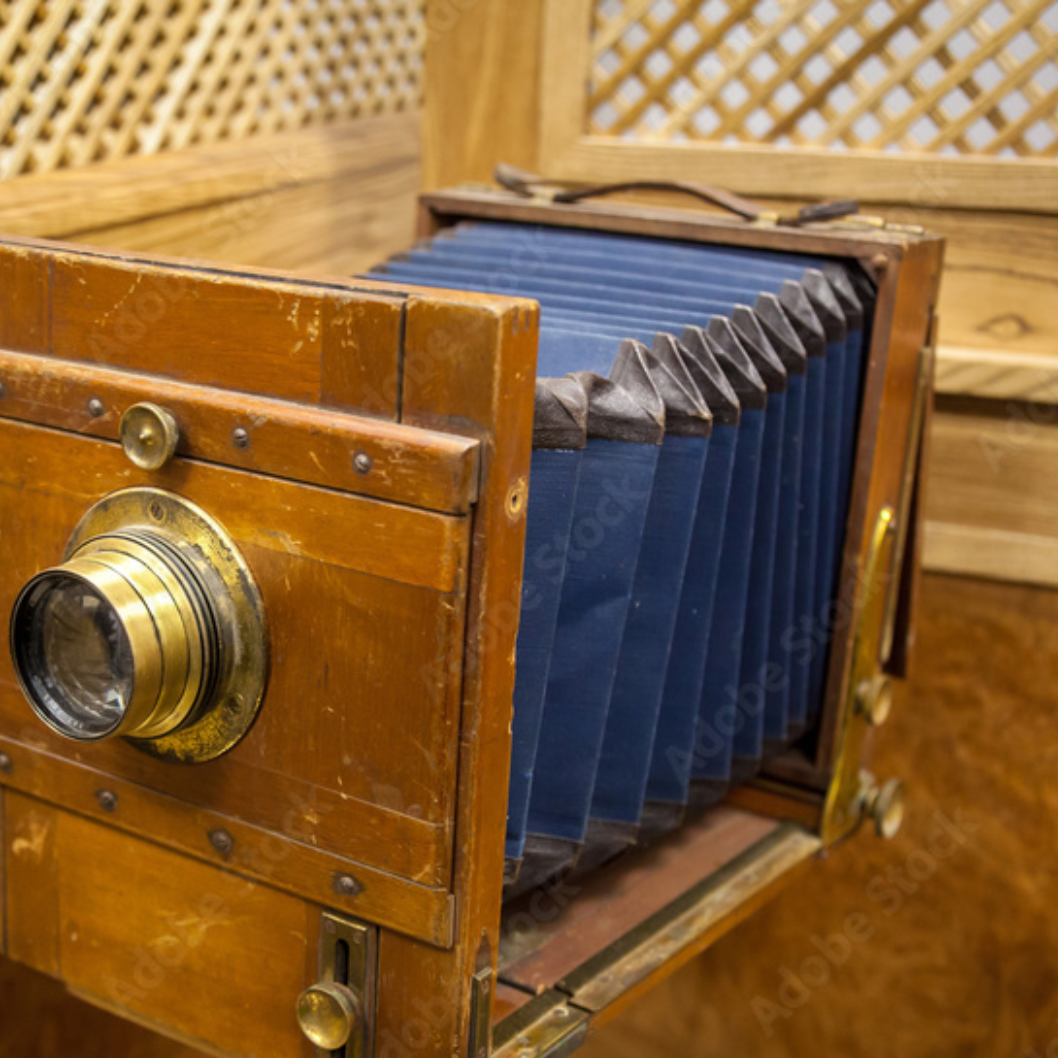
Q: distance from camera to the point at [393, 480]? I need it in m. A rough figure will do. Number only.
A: 0.95
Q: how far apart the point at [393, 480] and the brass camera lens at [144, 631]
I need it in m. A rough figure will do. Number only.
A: 0.11
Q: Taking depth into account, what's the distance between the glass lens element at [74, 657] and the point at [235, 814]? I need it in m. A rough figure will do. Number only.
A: 0.09
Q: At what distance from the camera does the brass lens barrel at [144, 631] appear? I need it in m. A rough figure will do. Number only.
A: 0.97
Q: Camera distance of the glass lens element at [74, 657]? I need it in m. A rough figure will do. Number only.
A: 1.01
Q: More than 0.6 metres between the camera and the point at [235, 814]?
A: yes
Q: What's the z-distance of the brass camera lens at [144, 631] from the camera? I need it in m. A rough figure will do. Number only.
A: 0.97
